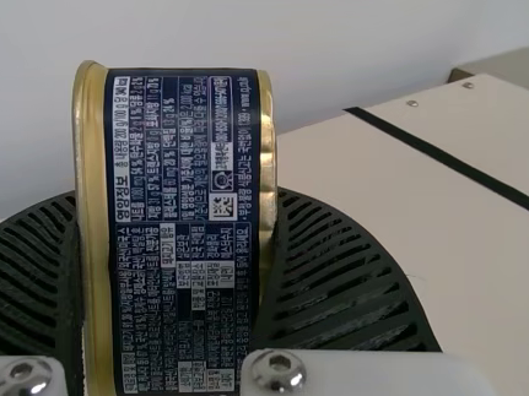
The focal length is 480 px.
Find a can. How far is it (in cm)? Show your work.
Position in the image: (176, 142)
Edge pixels: (81, 236), (273, 226)
Apparent size = sqrt((273 - 81)**2 + (236 - 226)**2) = 192 px
Real size ~ 4.5 cm
Distance from the camera = focal length * real size / apparent size = 480 * 4.5 / 192 = 11.2 cm
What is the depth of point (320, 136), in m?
0.513
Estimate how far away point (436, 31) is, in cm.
65.7
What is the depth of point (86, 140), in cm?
10.9
